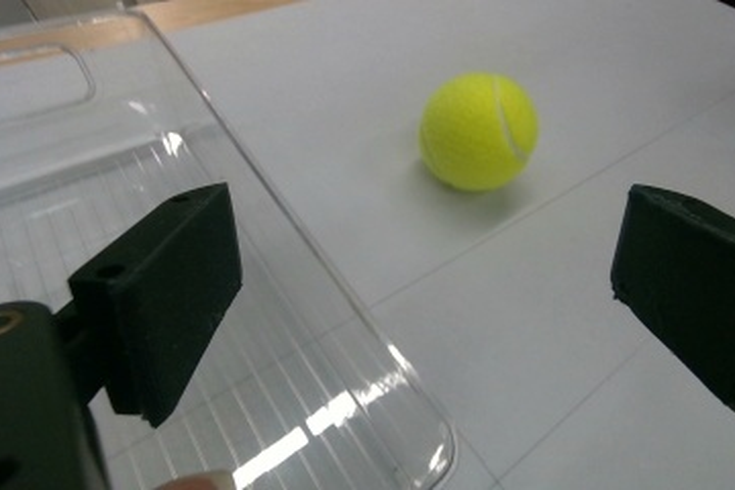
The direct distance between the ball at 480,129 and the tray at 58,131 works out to 25.6cm.
